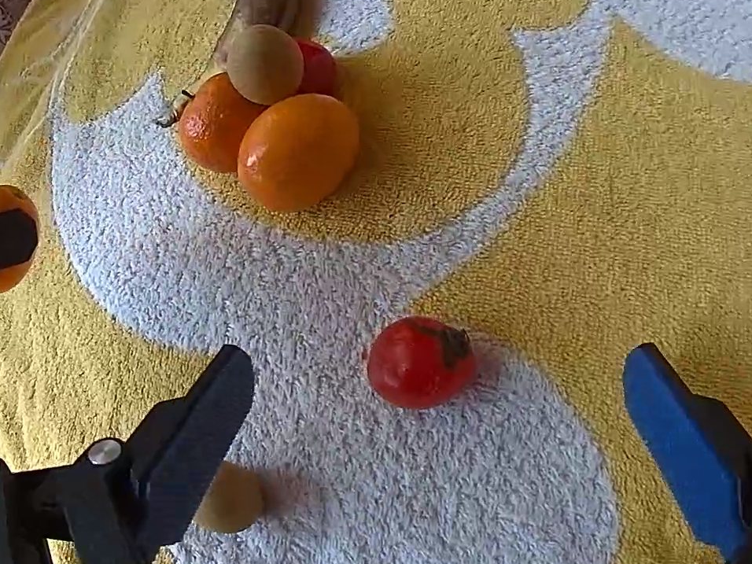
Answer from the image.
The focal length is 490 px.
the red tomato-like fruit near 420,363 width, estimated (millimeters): 30
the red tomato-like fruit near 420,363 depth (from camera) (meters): 0.12
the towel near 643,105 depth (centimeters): 17
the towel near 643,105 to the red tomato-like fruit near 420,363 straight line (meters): 0.12
